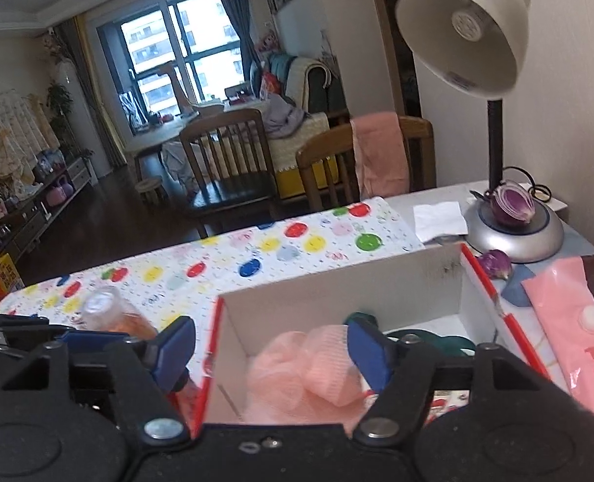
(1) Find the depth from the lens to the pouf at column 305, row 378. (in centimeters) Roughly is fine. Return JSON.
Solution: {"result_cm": 29}
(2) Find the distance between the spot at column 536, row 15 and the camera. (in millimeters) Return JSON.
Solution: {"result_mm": 429}
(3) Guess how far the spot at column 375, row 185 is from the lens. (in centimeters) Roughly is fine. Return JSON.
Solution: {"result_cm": 109}
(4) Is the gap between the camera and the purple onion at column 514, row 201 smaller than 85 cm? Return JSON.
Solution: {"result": true}
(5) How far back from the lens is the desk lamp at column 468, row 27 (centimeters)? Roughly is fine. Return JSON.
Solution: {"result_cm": 28}
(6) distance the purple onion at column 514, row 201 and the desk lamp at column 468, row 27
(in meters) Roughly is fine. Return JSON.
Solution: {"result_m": 0.27}
